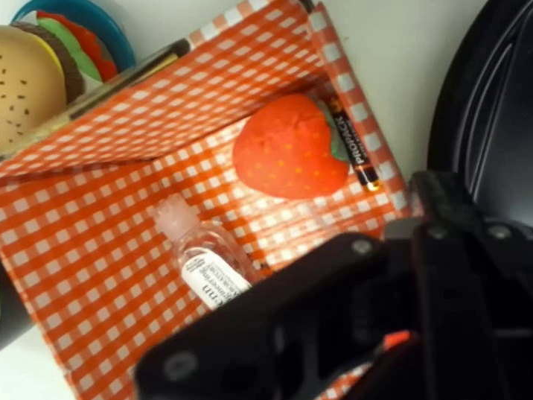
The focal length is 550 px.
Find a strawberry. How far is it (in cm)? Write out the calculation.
Location: (286, 164)
Edge pixels: (265, 106), (305, 198)
Size in pixels = √((305 - 265)² + (198 - 106)²) = 100 px
Actual size ≈ 4.6 cm
Depth = focal length · actual size / size in pixels = 550 · 4.6 / 100 = 25.3 cm
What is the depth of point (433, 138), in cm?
24.4
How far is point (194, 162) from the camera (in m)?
0.311
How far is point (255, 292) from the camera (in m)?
0.105
